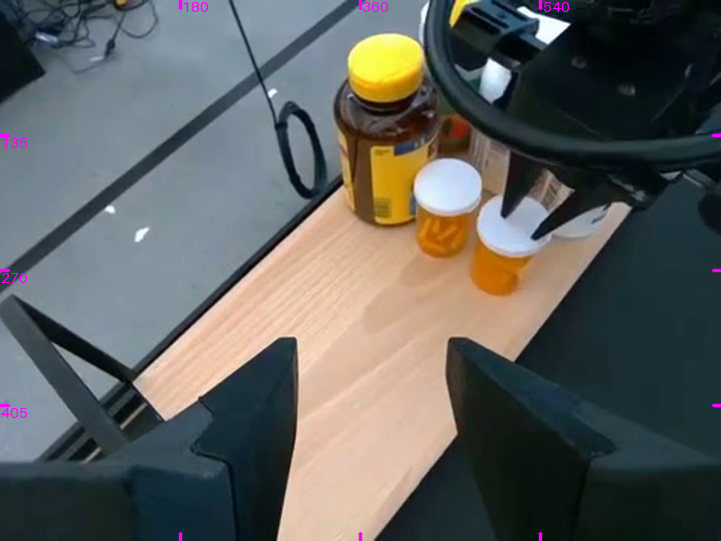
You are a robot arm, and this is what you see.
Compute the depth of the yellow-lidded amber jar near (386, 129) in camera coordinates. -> 32 cm
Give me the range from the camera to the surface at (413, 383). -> 33 cm
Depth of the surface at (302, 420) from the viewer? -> 32 cm
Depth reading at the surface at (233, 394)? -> 7 cm
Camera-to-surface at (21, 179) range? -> 168 cm
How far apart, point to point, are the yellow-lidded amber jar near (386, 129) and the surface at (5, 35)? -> 222 cm
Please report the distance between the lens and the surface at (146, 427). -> 36 cm
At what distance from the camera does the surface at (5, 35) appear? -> 181 cm
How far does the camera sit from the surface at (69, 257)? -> 149 cm
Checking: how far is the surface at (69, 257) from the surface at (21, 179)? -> 46 cm
